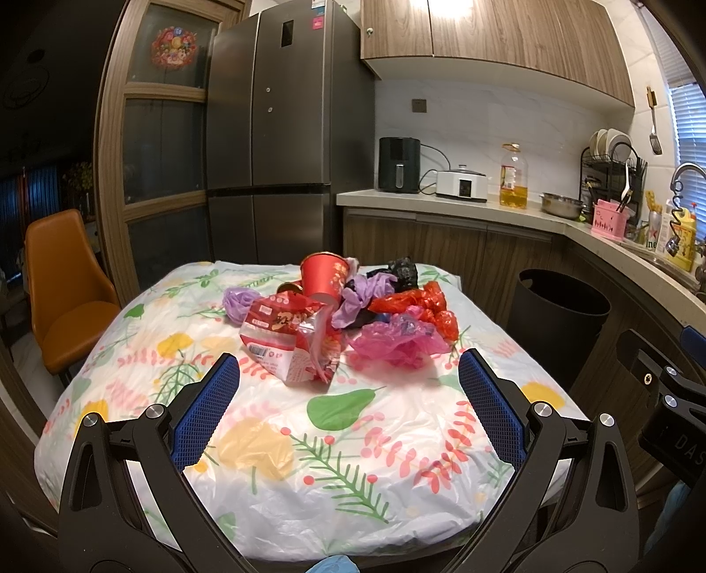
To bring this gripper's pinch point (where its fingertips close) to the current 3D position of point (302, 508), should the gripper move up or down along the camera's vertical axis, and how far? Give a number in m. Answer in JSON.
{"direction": "down", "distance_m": 0.159}

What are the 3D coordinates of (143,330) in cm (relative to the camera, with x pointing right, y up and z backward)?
(-35.3, -8.4, -35.5)

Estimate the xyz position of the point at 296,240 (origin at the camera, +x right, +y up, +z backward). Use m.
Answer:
(-0.226, 0.170, -1.119)

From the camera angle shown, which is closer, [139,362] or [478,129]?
[139,362]

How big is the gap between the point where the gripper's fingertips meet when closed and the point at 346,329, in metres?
0.28

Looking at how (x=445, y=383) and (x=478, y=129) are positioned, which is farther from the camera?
(x=478, y=129)

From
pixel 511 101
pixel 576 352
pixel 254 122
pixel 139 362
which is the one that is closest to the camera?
pixel 139 362

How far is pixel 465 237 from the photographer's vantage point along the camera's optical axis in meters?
0.99

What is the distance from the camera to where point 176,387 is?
0.26 metres

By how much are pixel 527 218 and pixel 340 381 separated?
0.94m

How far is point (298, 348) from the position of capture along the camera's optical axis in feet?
0.92

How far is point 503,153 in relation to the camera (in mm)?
1107

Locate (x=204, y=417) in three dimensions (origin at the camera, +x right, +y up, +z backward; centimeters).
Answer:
(-5.1, -4.7, -7.5)

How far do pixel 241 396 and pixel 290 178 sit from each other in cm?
94.1

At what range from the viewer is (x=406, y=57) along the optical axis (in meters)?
0.94

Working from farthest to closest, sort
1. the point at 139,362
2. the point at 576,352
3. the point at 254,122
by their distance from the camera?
1. the point at 254,122
2. the point at 576,352
3. the point at 139,362

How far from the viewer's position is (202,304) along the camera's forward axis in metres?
0.46

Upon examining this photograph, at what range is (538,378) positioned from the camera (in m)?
0.30

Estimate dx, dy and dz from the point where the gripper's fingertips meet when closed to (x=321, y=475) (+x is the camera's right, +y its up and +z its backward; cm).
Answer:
(-2.6, -14.2, -6.6)

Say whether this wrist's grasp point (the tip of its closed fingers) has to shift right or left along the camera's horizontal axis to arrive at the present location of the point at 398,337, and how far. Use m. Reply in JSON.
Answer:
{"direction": "right", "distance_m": 0.055}

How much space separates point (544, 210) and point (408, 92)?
1.03m

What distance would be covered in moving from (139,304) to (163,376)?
0.30 m

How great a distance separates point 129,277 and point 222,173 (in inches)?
26.50

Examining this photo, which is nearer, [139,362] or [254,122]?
[139,362]

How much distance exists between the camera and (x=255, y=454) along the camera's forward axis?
20.5cm

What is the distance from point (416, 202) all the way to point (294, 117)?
600 millimetres

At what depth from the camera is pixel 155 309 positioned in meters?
0.43
